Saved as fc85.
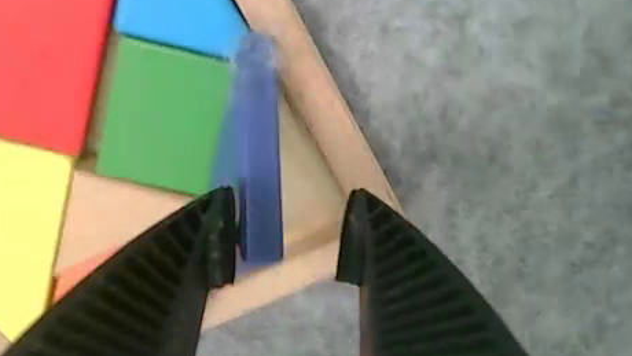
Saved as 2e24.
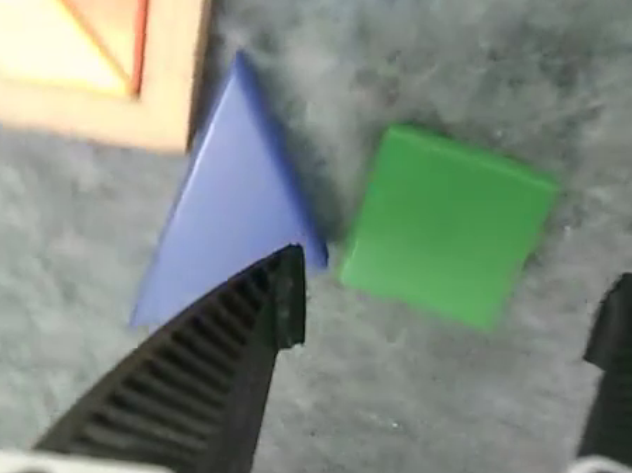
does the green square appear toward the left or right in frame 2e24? Right.
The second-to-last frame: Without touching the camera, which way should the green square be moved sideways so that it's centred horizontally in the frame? Right.
